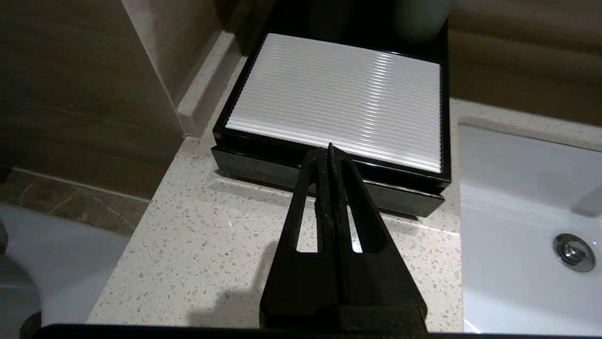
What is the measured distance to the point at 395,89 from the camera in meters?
0.31

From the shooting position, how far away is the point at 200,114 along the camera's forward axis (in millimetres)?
336

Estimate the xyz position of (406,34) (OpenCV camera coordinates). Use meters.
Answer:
(0.117, -0.155, 0.340)

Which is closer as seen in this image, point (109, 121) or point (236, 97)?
point (236, 97)

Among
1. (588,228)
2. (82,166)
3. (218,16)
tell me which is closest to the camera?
(218,16)

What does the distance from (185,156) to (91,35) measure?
0.14 m

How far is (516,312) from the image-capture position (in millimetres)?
402

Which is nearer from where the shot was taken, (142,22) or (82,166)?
(142,22)

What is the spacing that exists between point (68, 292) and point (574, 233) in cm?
77.8

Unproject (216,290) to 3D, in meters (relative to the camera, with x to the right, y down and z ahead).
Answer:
(-0.075, 0.102, 0.268)

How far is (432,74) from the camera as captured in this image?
321mm

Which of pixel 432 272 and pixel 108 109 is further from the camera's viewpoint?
pixel 108 109

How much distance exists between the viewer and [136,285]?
0.27 meters

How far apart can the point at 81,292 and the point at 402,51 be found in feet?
1.89

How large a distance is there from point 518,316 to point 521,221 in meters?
0.14

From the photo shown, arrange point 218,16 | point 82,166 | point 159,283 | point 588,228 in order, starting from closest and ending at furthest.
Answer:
point 159,283, point 218,16, point 588,228, point 82,166

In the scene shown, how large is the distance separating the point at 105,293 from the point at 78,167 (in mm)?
363

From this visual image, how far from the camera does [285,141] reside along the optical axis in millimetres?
271

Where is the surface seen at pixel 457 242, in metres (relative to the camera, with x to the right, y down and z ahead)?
(0.152, 0.067, 0.298)

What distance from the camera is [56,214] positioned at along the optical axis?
1.839 feet

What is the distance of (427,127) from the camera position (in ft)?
0.94

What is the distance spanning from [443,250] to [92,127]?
436mm

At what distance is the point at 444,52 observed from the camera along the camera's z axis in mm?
337
